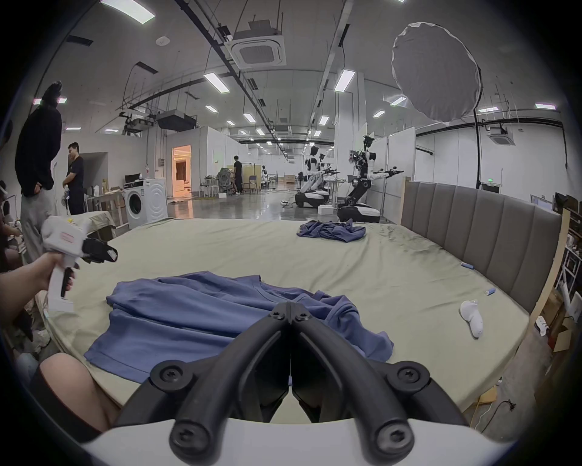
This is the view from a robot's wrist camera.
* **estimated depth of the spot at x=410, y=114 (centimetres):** 590.3
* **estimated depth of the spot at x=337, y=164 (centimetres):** 591.3
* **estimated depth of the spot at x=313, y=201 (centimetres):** 417.2
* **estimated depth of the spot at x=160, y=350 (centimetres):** 20.4
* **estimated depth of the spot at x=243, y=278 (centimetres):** 46.9
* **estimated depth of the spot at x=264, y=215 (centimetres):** 347.9
